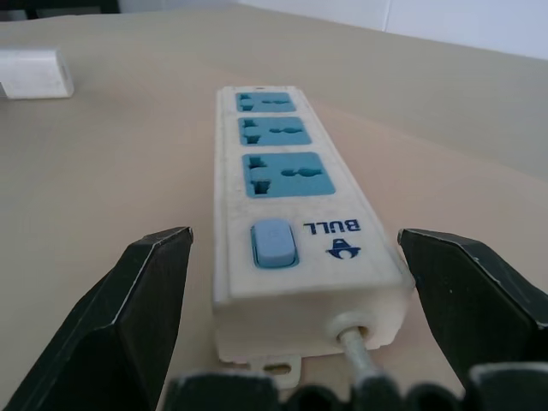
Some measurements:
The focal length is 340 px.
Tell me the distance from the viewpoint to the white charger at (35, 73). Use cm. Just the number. 28
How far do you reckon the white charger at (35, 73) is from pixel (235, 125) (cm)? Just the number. 22
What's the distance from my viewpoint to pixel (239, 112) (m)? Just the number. 0.18
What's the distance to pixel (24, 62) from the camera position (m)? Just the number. 0.27
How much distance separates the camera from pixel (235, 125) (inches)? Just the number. 6
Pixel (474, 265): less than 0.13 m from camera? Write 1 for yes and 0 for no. 1
